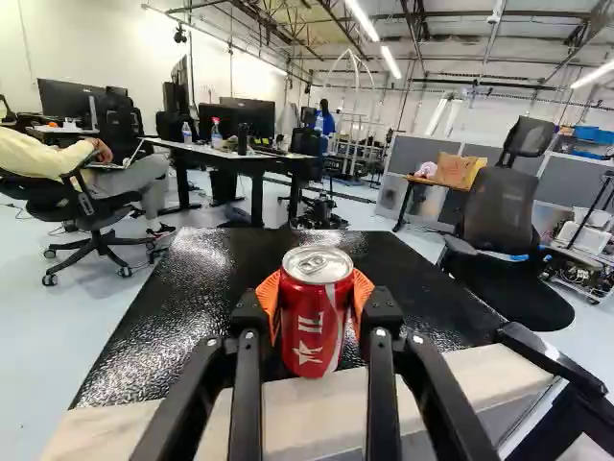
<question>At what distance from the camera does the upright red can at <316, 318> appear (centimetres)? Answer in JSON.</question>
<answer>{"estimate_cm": 17.0}</answer>
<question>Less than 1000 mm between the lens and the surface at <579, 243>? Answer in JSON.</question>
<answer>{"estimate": false}</answer>
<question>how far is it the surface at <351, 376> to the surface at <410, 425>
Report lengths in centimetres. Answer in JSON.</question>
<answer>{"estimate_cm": 5.7}</answer>
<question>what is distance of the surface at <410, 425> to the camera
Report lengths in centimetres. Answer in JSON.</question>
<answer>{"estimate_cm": 18.0}</answer>
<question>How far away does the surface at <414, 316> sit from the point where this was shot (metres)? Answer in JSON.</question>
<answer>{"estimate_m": 0.298}</answer>
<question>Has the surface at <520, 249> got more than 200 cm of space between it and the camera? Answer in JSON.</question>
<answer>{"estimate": false}</answer>
